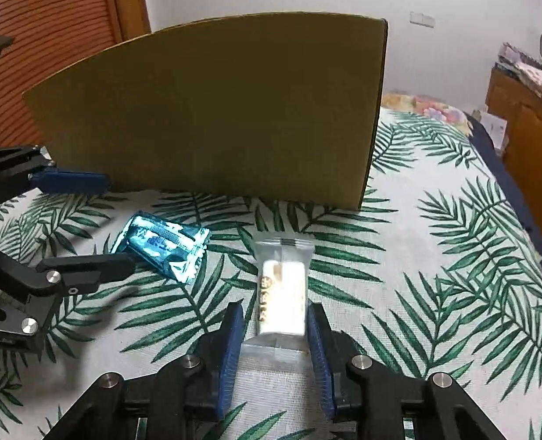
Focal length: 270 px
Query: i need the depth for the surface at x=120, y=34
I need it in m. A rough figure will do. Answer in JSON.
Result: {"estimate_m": 0.82}
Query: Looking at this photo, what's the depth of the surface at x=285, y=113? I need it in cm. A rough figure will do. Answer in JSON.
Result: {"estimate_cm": 14}
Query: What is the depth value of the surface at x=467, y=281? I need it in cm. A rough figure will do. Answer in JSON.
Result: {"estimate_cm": 13}
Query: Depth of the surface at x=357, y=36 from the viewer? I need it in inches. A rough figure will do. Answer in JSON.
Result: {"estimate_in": 4}
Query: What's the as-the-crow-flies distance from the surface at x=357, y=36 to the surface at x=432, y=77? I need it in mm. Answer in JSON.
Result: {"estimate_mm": 2014}
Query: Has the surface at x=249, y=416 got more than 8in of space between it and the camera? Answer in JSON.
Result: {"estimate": false}
